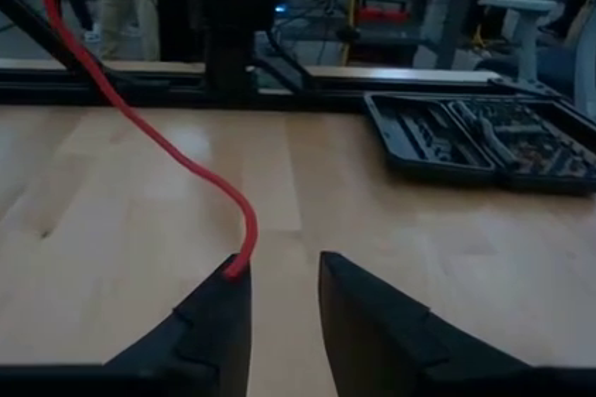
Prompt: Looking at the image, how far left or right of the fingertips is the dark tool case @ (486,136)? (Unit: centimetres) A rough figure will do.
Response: 21 centimeters right

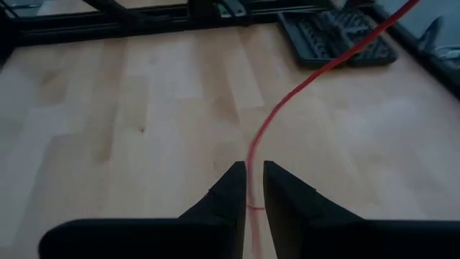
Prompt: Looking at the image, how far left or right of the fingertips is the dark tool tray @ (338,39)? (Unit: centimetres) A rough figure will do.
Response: 18 centimeters right

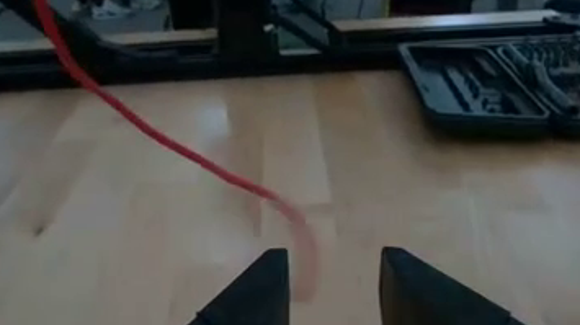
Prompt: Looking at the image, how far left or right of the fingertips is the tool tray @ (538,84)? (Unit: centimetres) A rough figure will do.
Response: 19 centimeters right

